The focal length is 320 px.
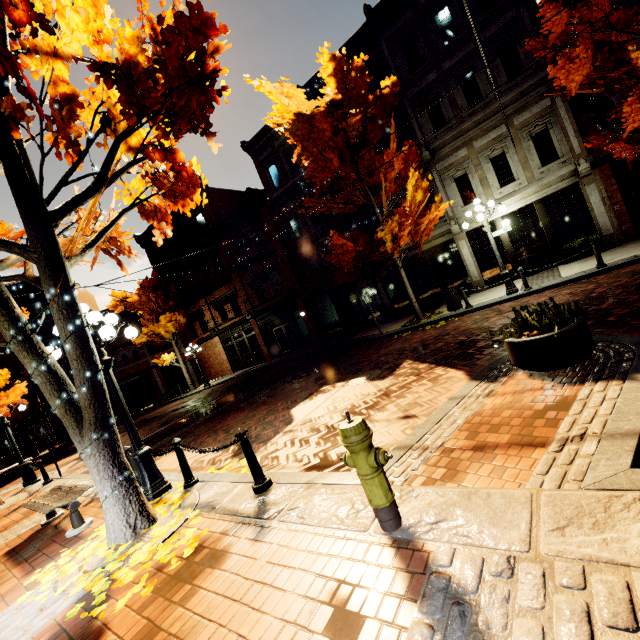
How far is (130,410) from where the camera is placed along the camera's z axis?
29516 mm

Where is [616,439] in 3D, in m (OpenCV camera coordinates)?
(2.48, 1.00, 2.67)

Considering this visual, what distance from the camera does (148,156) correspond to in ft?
17.2

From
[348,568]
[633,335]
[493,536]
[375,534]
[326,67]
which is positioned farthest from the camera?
[326,67]

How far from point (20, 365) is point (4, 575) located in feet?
87.2

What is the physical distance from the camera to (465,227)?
1193 centimetres

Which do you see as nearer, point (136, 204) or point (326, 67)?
point (136, 204)

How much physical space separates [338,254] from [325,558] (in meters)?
12.5

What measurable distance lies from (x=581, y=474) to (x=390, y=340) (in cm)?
1066

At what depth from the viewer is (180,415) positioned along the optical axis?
52.2 ft

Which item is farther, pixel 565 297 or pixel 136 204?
pixel 565 297

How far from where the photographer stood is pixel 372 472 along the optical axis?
265 centimetres

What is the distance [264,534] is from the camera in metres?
3.38

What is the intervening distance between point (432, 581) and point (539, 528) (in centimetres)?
81

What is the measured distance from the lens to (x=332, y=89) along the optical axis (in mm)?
9898

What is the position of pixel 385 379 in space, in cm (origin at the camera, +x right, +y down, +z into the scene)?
(159, 145, 778)

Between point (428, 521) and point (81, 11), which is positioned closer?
point (428, 521)

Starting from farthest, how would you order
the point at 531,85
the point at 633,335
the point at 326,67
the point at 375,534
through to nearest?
the point at 531,85, the point at 326,67, the point at 633,335, the point at 375,534

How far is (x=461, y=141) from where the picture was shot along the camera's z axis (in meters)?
14.6

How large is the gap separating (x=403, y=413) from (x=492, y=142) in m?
14.1

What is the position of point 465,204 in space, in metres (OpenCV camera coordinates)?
(6.94, -5.51, 15.27)

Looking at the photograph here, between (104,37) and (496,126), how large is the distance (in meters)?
14.8

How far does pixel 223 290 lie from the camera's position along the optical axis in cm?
2611
